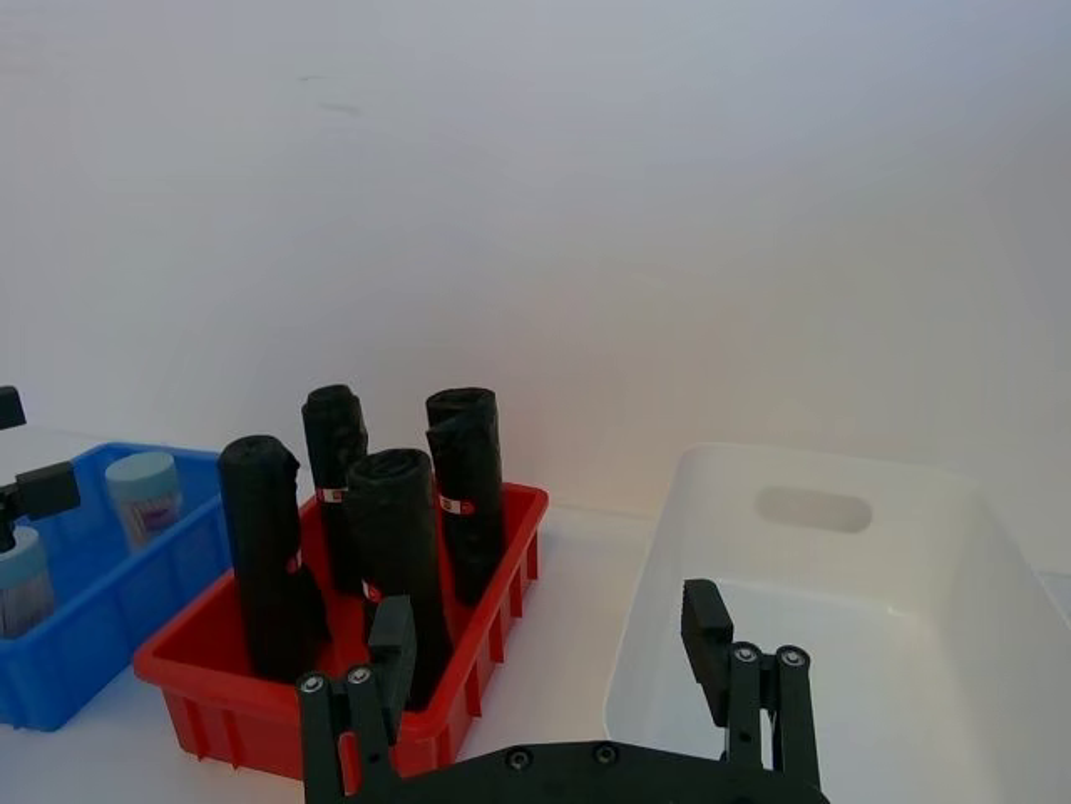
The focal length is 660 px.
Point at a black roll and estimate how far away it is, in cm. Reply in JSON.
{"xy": [285, 618], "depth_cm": 39.8}
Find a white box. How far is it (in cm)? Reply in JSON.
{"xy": [876, 565], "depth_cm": 46.7}
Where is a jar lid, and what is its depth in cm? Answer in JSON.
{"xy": [143, 476], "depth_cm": 51.1}
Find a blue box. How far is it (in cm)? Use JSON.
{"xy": [117, 595], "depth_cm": 42.1}
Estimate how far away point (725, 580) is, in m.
0.507
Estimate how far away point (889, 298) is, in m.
0.482
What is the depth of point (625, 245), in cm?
52.2
